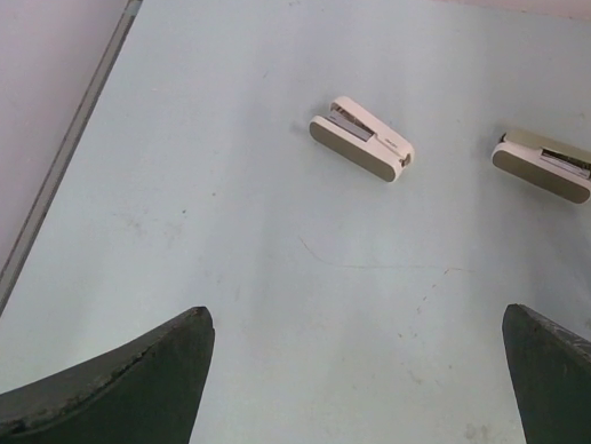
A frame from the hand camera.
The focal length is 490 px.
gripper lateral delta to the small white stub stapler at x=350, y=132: 12 mm left
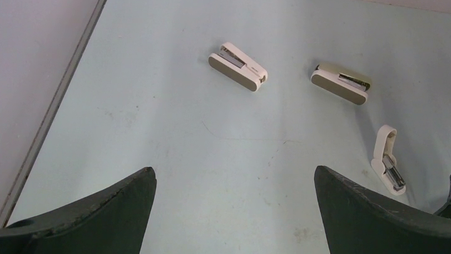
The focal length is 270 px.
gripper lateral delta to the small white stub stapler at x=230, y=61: 11 mm left
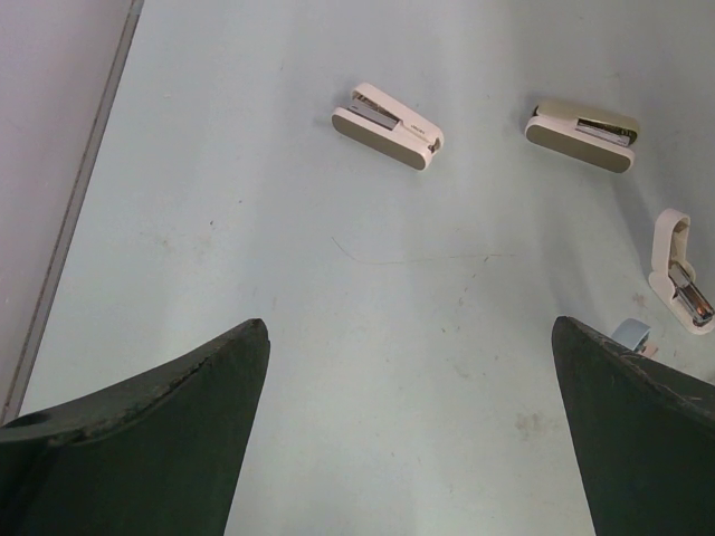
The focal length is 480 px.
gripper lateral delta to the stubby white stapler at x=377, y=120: 35 mm left
